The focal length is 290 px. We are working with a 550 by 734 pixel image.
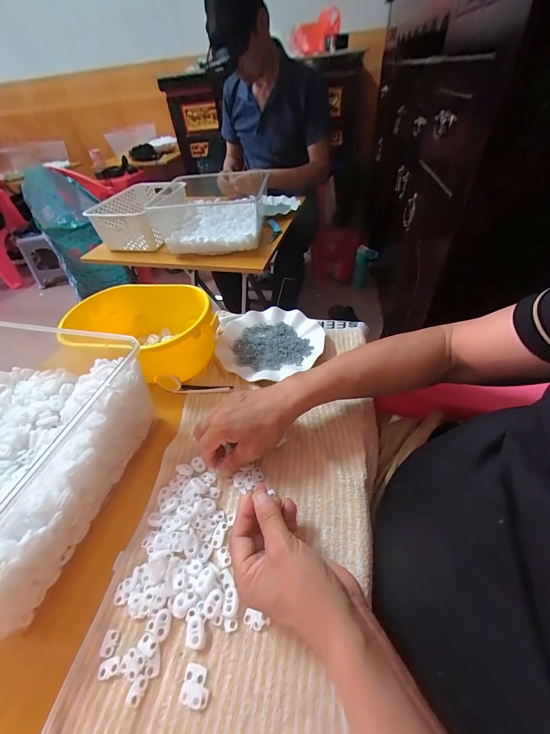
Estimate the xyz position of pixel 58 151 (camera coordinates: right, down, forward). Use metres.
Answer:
(-1.458, -1.448, 1.934)

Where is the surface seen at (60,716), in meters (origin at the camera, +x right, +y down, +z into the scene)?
(-0.174, 0.284, 0.233)

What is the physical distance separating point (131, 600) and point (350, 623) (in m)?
0.213

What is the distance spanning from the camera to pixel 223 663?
24.9cm

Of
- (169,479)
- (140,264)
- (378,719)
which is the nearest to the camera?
(378,719)

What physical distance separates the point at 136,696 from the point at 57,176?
1.517m

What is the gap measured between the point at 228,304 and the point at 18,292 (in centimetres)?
151.8

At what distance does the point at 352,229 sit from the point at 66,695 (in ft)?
5.546

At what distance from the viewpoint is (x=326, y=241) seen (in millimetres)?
1547

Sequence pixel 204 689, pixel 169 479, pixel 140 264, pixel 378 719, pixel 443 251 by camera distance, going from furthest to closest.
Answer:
pixel 443 251, pixel 140 264, pixel 169 479, pixel 204 689, pixel 378 719

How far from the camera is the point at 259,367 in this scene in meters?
0.478

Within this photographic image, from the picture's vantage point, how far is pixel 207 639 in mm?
259

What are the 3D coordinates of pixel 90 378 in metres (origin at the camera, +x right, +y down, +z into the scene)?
(-0.233, 0.015, 0.362)

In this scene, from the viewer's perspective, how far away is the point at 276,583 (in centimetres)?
22.4

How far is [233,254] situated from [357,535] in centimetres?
73.1

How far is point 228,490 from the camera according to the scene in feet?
1.149

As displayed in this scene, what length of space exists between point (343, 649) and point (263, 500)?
0.119 m

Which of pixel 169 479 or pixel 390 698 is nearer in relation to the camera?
pixel 390 698

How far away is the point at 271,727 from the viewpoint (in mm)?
223

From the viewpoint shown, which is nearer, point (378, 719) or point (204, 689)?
point (378, 719)

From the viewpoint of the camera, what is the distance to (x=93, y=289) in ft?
4.552

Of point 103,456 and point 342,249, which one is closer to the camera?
point 103,456

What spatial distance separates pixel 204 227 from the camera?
2.870ft
